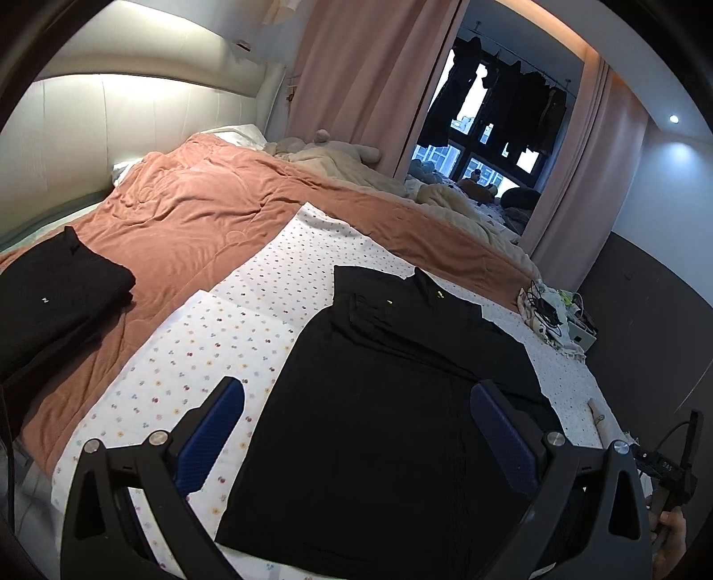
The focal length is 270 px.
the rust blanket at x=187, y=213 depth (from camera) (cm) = 59.9
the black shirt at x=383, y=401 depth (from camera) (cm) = 37.7
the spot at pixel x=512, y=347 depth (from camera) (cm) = 64.7
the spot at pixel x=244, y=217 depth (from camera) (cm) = 69.5
